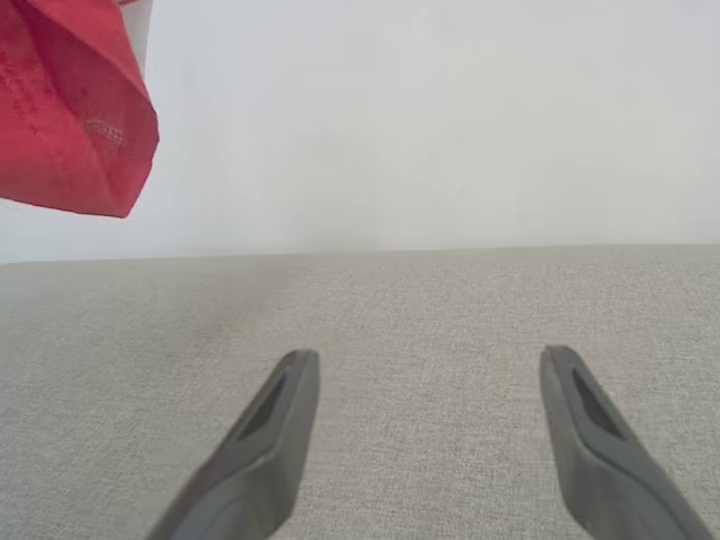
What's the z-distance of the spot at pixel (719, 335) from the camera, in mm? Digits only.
273
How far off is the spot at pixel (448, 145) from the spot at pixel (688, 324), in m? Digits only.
0.337
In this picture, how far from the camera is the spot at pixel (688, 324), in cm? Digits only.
28.8
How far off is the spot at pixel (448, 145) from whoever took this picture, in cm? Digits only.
57.1
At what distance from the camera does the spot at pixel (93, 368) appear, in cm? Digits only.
36.2
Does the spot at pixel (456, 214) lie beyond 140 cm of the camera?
No
